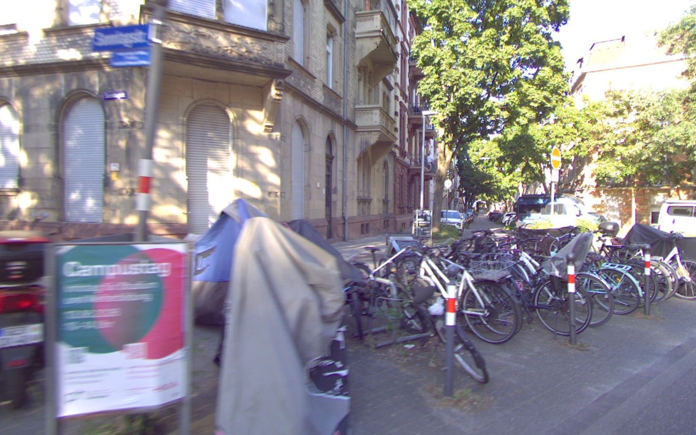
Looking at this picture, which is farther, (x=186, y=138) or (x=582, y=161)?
(x=582, y=161)

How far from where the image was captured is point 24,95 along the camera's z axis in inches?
423

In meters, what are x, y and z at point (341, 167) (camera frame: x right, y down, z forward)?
(-0.22, -1.85, 16.51)

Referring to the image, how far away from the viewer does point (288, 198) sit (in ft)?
39.4

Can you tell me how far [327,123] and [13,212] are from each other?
8.98 metres

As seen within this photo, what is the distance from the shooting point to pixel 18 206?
1086 cm

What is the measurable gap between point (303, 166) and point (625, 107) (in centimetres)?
2881

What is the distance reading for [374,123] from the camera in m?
17.4

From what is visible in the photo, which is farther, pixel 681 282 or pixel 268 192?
pixel 268 192

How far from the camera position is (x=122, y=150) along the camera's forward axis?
32.7ft

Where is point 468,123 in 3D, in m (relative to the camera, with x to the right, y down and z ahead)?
(5.34, -4.00, 18.75)

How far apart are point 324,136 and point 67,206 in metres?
7.54

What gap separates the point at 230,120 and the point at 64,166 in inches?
158

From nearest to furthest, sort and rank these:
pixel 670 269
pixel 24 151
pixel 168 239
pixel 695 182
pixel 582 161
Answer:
pixel 168 239, pixel 670 269, pixel 24 151, pixel 695 182, pixel 582 161

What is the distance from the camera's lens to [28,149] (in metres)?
10.8

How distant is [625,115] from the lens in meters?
30.9

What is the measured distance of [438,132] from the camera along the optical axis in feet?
66.5

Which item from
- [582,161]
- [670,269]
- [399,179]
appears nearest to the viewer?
[670,269]

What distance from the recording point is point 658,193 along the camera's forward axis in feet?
120

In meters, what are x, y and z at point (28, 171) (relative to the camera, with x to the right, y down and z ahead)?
(-7.72, -1.08, 10.75)

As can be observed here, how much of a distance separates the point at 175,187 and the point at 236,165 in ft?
5.03

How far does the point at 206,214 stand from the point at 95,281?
359 centimetres
